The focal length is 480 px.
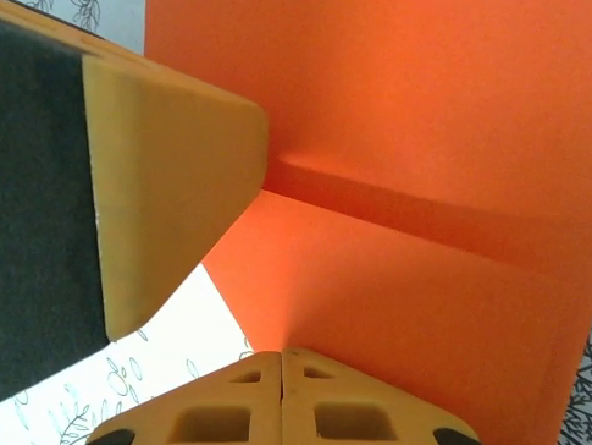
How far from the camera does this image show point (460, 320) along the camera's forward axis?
0.276ft

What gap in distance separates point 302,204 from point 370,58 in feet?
0.10

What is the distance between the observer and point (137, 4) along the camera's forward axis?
0.351 ft

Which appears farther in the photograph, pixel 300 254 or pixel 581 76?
pixel 300 254

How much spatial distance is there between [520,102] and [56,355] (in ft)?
0.24

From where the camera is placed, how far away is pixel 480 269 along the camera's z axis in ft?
0.27

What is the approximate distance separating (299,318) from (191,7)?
0.228ft

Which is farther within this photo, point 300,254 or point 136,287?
point 300,254

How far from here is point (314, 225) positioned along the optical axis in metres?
0.10

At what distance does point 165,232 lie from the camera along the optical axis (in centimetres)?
6.2

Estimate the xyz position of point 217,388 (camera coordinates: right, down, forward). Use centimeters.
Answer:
(-1.2, 2.6, 7.6)

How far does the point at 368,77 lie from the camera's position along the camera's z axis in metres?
0.08

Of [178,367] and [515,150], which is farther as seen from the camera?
[178,367]

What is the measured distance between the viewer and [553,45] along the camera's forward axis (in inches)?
2.79

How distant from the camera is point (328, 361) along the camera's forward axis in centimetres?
8.7

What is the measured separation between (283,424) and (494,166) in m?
0.05

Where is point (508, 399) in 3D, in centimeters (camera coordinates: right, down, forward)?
(3.6, 3.0, 8.3)
